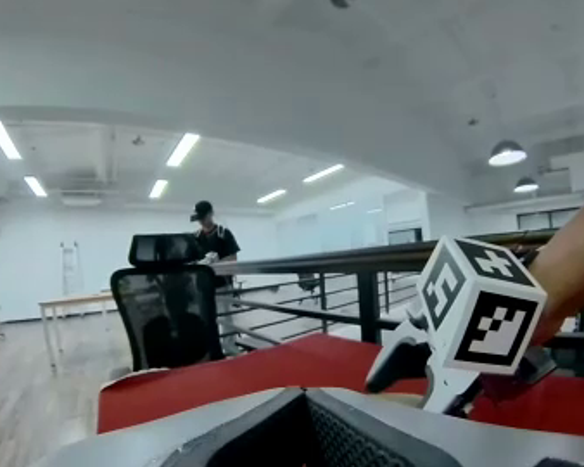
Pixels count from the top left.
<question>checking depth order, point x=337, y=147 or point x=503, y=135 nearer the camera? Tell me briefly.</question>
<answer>Point x=337, y=147, I think.</answer>
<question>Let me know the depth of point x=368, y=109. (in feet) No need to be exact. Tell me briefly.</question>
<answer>Approximately 12 feet.</answer>
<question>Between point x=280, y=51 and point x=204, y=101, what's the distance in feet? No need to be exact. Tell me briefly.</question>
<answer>roughly 4 feet</answer>
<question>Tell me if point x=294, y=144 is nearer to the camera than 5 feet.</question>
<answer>No.</answer>
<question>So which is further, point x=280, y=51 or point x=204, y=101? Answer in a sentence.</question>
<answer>Point x=280, y=51 sits farther back.</answer>
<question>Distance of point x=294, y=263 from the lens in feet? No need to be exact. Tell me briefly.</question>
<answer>Somewhere near 4 feet.</answer>
